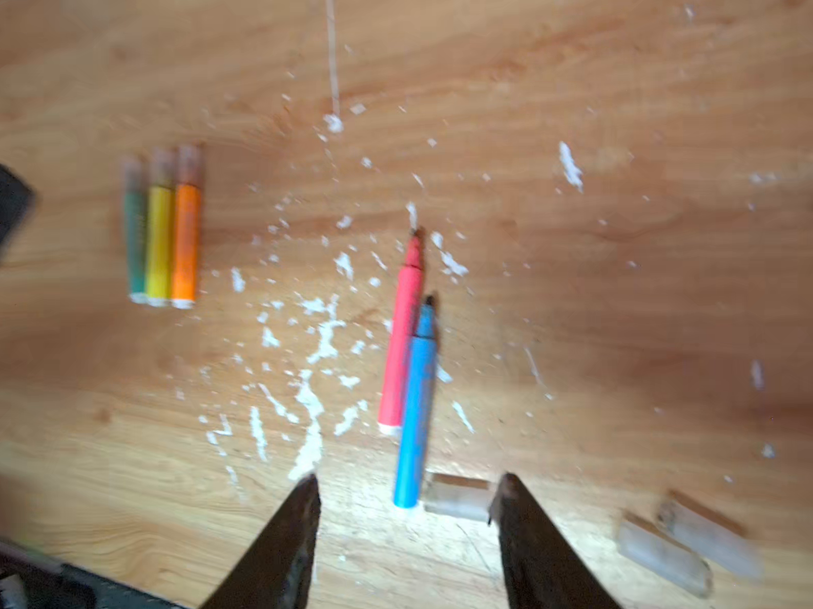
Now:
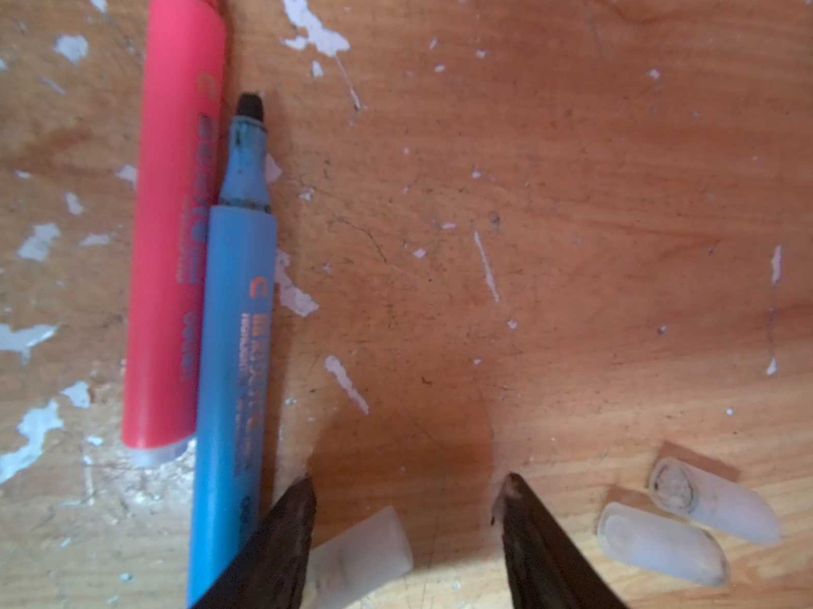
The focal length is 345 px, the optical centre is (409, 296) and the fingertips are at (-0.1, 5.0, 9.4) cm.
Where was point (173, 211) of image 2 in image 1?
[400, 340]
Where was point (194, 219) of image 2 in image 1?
[407, 341]
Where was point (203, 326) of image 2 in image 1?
[407, 381]
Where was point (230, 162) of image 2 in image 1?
[420, 320]
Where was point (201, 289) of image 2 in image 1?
[407, 367]
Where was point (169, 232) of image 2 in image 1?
[399, 346]
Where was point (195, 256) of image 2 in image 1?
[406, 355]
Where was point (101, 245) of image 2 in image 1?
[376, 349]
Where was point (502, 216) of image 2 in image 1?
[540, 340]
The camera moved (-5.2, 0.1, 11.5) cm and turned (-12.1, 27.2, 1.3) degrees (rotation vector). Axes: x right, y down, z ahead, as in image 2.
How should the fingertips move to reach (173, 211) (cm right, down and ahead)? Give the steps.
Same point in image 1: (400, 340)
Lens distortion: small, but non-square pixels can throw off triangulation
Estimated depth ≈ 7.8 cm
Right of the camera = (x − centre x) × depth ÷ focal length = (173 − 409) × 7.8 ÷ 345 = -5.3 cm
Down from the camera = (y − centre y) × depth ÷ focal length = (211 − 296) × 7.8 ÷ 345 = -1.9 cm
From the fingertips = (right, down, depth) − fingertips = (-5.3, -1.9, 7.8) − (-0.1, 5.0, 9.4) = (-5.2, -6.9, -1.6) cm
If I closed now, would that point be between the fingertips? no
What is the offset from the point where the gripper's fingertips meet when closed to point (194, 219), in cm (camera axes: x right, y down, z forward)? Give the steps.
Same point in image 1: (407, 341)
Lens distortion: small, but non-square pixels can throw off triangulation
Estimated depth ≈ 8.0 cm
Right of the camera = (x − centre x) × depth ÷ focal length = (194 − 409) × 8.0 ÷ 345 = -5.0 cm
Down from the camera = (y − centre y) × depth ÷ focal length = (219 − 296) × 8.0 ÷ 345 = -1.8 cm
From the fingertips = (right, down, depth) − fingertips = (-5.0, -1.8, 8.0) − (-0.1, 5.0, 9.4) = (-4.9, -6.8, -1.4) cm
If I closed now, would that point be between the fingertips? no
